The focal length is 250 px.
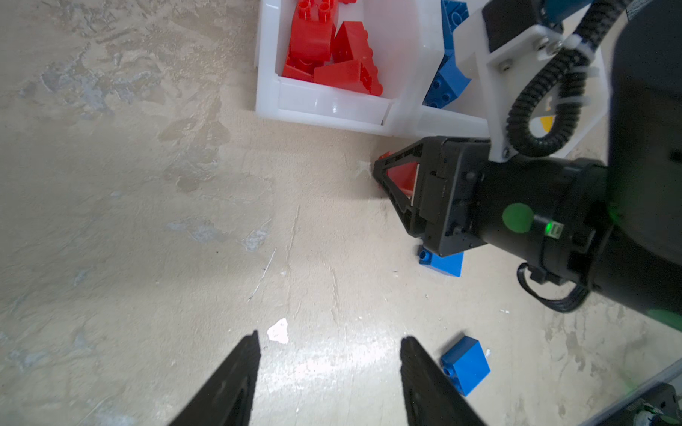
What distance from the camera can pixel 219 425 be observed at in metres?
0.064

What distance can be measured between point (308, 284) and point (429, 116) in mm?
172

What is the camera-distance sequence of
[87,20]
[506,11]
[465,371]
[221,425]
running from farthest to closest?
1. [465,371]
2. [87,20]
3. [506,11]
4. [221,425]

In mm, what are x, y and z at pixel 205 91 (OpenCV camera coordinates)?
(-108, -91, 196)

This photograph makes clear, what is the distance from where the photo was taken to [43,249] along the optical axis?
14.9cm

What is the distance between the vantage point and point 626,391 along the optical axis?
0.368 m

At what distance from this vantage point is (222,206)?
192 millimetres

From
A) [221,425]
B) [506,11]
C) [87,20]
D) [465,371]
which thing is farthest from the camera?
[465,371]

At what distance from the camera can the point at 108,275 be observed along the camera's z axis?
6.31 inches

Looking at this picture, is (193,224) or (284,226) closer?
(193,224)

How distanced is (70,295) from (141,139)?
0.104 meters

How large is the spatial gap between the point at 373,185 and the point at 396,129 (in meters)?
0.053

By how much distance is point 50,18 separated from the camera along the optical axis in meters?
0.162

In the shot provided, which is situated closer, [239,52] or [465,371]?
[239,52]

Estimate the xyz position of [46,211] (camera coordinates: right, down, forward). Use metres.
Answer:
(-0.186, -0.001, 0.151)

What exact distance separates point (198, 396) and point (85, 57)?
22.8cm

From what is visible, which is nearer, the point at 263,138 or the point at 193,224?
the point at 193,224

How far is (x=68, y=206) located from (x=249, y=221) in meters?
0.112

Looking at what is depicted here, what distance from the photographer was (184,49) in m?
0.193

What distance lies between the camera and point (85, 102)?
0.541 ft

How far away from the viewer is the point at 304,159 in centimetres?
22.2

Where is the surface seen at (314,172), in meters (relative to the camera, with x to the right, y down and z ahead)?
(-0.024, -0.034, 0.224)

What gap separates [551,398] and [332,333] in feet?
0.953
